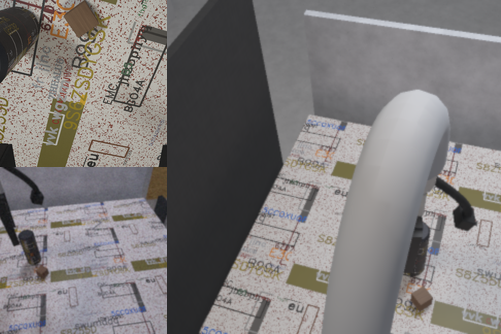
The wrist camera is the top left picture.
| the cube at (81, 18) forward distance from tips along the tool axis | 0.17 meters |
